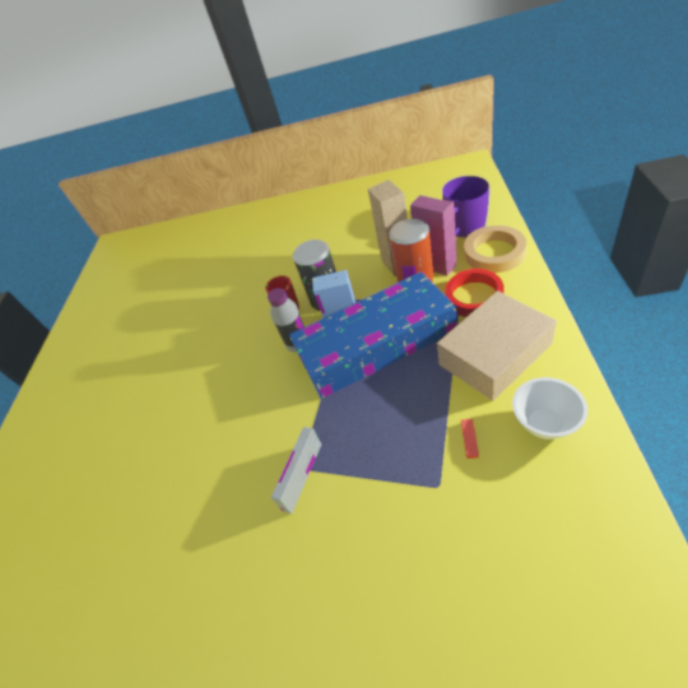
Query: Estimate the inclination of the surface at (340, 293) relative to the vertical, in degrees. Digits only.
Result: 0
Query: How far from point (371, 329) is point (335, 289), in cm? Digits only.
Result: 9
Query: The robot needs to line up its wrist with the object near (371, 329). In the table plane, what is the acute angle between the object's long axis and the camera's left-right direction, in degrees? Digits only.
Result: 24
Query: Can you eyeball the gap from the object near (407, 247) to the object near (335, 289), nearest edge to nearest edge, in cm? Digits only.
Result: 9
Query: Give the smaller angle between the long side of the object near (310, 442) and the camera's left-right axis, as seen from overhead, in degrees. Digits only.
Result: 69
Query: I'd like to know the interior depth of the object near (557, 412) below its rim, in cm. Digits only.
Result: 4
